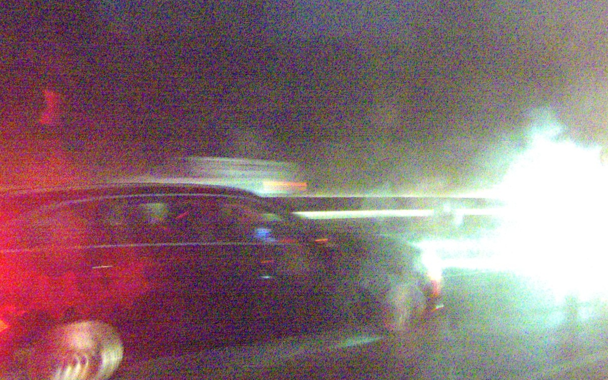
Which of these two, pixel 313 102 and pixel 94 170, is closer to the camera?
pixel 94 170

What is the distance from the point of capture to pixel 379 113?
31955mm

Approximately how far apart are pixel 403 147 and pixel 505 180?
913 cm

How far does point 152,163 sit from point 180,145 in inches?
72.4

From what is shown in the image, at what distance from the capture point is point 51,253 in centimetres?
355

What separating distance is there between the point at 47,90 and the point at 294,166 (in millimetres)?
15697

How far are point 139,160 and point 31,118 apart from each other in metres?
7.66

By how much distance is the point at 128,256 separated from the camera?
12.0 feet

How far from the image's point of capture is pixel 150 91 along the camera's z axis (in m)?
26.8

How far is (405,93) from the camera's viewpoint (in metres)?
35.9

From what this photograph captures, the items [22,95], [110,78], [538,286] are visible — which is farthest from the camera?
[22,95]

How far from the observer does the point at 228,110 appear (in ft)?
89.6

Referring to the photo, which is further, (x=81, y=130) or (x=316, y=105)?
(x=316, y=105)

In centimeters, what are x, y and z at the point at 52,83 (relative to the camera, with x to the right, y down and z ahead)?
(-1269, -522, 2611)

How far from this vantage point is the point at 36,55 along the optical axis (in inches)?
1003

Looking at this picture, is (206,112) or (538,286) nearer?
(538,286)

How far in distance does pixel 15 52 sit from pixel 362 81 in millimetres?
21634

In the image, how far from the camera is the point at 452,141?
34.8m

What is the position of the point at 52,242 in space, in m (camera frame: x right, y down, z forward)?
(-1.80, 0.36, 3.72)

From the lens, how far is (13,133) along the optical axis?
22.8m

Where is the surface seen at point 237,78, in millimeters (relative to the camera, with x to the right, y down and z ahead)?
(-5388, -8888, 41649)

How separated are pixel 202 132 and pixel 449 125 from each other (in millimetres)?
17347

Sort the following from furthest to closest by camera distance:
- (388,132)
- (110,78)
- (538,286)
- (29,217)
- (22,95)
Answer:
1. (388,132)
2. (22,95)
3. (110,78)
4. (538,286)
5. (29,217)
